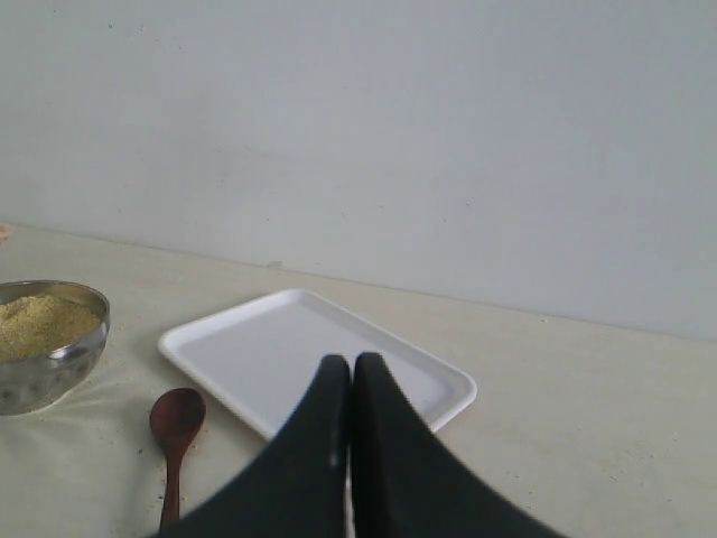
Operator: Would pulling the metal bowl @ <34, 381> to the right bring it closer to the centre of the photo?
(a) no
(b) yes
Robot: (b) yes
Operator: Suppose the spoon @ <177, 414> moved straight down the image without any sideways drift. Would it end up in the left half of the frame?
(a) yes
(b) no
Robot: (a) yes
